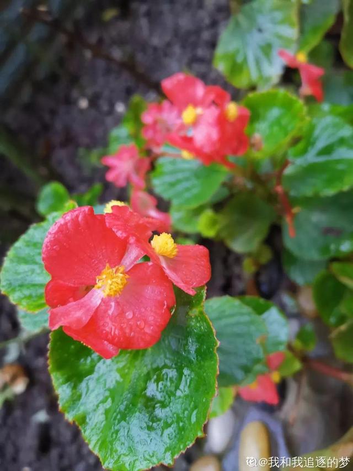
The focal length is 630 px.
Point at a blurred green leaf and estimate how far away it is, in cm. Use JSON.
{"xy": [186, 180], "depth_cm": 29.9}
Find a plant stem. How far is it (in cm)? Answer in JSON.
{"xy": [91, 47], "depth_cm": 34.1}
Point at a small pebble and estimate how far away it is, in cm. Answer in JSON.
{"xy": [220, 432], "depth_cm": 31.3}
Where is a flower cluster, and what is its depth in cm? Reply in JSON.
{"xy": [117, 275], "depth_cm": 19.0}
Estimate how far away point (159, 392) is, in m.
0.195
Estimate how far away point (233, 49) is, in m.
0.340
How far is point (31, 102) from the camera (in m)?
0.444
